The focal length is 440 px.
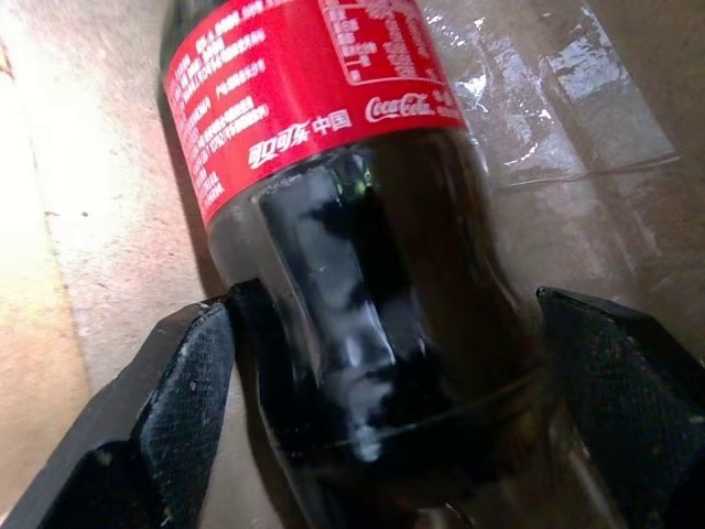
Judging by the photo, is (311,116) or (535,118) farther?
(535,118)

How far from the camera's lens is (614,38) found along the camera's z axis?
5.23 inches

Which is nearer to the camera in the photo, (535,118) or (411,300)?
(411,300)

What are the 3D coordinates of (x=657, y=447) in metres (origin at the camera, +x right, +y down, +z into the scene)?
(0.048, 0.028, 0.066)

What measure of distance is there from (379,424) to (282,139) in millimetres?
56

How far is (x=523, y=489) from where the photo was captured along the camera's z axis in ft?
0.285

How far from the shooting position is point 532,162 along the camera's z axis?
12.5cm

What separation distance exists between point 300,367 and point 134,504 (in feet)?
0.112

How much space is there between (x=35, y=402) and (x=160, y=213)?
0.162 ft

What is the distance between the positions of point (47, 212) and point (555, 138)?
0.135m

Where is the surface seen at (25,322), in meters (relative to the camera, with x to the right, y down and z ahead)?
(-0.067, 0.012, 0.090)

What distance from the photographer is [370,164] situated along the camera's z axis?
0.077 metres

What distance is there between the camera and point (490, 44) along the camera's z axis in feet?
0.440

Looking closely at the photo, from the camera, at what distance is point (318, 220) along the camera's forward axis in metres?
0.078

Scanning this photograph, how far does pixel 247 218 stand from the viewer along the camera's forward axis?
0.273 ft

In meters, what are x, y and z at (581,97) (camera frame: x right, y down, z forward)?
(0.070, -0.050, 0.129)

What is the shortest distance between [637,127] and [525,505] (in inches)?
4.26

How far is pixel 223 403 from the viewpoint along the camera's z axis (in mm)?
89

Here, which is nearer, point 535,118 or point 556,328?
point 556,328

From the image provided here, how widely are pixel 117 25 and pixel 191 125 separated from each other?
5.7 cm

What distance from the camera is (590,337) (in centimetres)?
8.2
